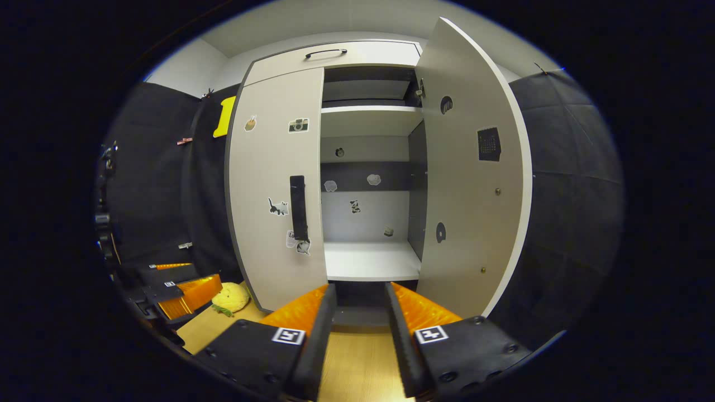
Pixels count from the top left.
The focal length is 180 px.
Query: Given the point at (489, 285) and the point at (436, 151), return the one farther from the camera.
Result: point at (436, 151)
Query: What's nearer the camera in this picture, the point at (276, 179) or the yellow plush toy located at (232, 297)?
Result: point at (276, 179)
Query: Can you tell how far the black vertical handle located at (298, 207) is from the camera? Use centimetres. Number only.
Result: 32.3
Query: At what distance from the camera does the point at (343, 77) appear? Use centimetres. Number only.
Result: 42.7
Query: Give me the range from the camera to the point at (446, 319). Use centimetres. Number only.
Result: 7.5
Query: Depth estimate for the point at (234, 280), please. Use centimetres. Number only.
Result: 82.9
